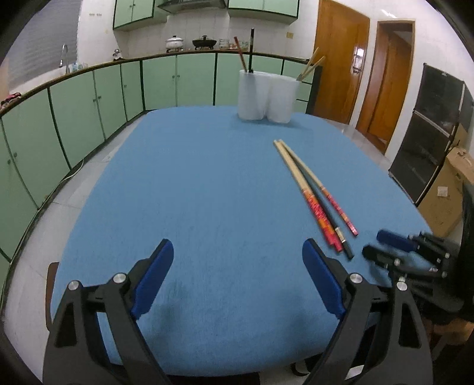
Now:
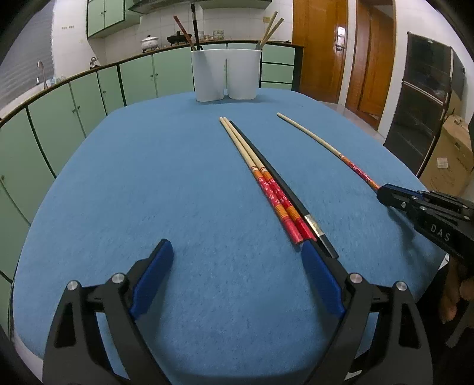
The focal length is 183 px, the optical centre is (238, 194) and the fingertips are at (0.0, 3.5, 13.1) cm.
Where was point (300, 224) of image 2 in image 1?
[332, 233]
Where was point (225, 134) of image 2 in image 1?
[276, 156]
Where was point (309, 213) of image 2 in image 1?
[341, 226]
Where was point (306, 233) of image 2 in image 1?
[335, 239]
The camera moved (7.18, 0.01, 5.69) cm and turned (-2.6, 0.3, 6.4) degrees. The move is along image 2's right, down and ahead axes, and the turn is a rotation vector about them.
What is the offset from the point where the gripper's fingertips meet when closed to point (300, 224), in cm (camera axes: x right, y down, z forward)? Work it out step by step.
Match in image 1: (332, 233)
Lens distortion: too large to triangulate
Depth ≈ 12.4 cm
Right of the camera ≈ 4.5 cm
Down from the camera ≈ 2.2 cm
From the fingertips = (right, down, depth) - fingertips = (4.5, 2.2, 12.4) - (0.0, 3.5, 13.1) = (4.5, -1.3, -0.7) cm
Is that point where the fingertips would close? maybe
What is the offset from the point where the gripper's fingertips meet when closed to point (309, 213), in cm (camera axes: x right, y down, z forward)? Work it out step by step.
Match in image 1: (341, 226)
Lens distortion: too large to triangulate
Depth ≈ 13.1 cm
Right of the camera ≈ 5.4 cm
Down from the camera ≈ 1.5 cm
From the fingertips = (right, down, depth) - fingertips = (5.4, 1.5, 13.1) - (0.0, 3.5, 13.1) = (5.4, -2.0, 0.0) cm
Is that point where the fingertips would close? no
